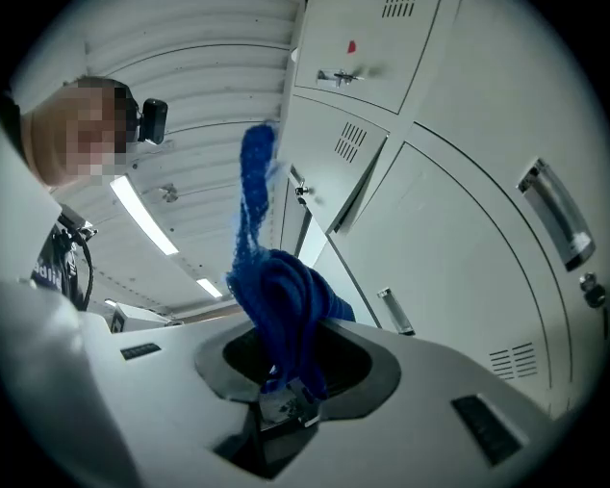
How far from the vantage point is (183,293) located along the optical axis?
2775mm

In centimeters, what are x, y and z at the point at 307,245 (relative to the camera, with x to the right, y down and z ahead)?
(4.7, 3.8, 285.0)

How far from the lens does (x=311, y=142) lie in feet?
1.126

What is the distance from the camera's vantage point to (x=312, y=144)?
0.341 m

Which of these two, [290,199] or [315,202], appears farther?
[290,199]

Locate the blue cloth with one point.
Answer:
(278, 299)

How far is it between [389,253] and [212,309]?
4.879 metres

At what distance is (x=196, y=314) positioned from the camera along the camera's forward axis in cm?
347.6

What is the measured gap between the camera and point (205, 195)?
4.829 feet

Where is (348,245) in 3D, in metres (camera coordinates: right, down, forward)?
(0.107, 0.005, 0.348)

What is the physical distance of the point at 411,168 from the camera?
165 mm

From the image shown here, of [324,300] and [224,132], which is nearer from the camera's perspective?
[324,300]

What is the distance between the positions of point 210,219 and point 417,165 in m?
2.188

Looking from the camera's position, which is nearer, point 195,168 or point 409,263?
point 409,263

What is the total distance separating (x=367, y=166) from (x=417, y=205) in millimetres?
109

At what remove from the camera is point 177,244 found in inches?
71.01

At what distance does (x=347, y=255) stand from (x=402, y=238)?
0.537 ft

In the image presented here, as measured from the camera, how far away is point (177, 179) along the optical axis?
44.77 inches
